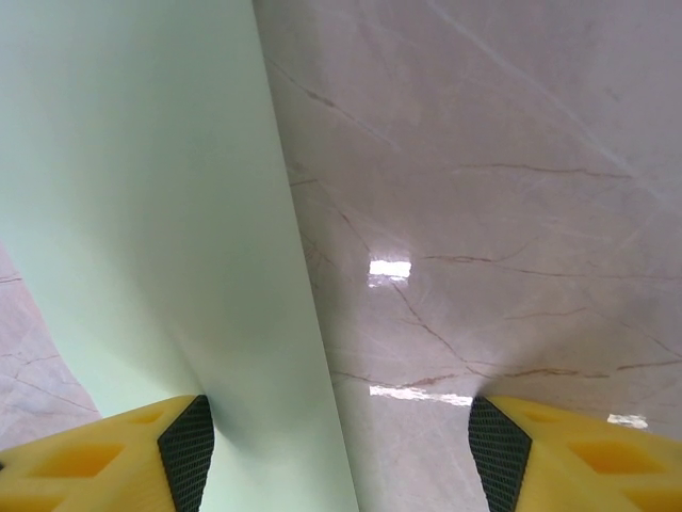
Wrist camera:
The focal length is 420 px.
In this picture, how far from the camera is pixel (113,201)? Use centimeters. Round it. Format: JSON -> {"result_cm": 9}
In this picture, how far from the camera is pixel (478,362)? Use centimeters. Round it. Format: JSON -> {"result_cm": 8}
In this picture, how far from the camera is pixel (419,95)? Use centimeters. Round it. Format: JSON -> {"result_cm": 6}
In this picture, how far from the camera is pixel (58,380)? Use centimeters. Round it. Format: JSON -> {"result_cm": 13}
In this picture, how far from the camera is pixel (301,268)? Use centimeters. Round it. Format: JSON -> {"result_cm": 8}
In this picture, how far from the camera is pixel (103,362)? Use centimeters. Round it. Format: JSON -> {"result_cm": 12}
